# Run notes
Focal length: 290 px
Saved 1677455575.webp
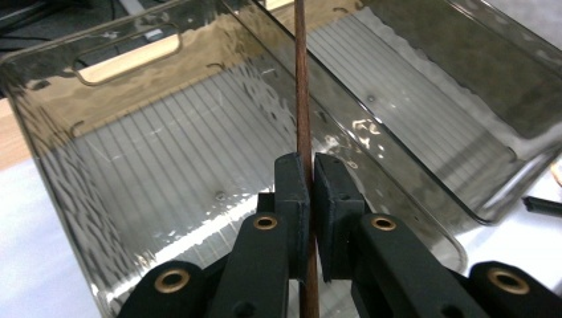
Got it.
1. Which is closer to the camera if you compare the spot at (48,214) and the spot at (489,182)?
the spot at (48,214)
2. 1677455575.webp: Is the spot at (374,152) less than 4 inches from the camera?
no
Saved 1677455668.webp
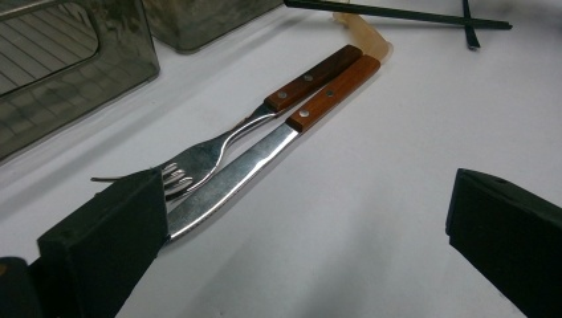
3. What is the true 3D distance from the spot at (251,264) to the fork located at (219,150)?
2.5 inches
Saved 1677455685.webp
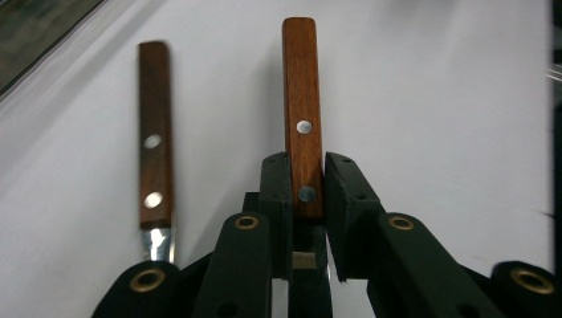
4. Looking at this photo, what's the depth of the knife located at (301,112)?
3.9 inches
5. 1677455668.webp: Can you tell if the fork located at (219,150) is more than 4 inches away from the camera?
yes
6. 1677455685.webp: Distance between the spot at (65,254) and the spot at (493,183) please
7.6 inches
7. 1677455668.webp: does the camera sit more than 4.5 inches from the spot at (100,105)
yes
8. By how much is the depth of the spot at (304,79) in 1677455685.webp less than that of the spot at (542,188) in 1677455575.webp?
6.0 inches
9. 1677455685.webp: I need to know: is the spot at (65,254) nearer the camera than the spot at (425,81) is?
yes
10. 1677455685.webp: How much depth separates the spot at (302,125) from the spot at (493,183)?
1.6 inches
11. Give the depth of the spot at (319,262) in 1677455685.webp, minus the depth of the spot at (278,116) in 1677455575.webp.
-6.4 inches
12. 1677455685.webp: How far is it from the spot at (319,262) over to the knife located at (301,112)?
1.9 inches
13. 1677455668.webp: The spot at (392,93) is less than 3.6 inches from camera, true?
no
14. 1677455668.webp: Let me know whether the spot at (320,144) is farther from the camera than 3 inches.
yes
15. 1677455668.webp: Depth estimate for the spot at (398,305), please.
4.7 inches
